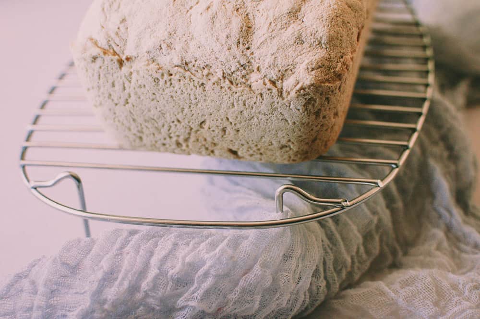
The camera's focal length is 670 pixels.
Prompt: Tell me the actual length of the rack foot at column 78, row 192. I need it in metres.
Response: 0.033 m

Prompt: How wide do my fingers need to spread to hold the rack foot at column 78, row 192, in metres?
Response: 0.022 m

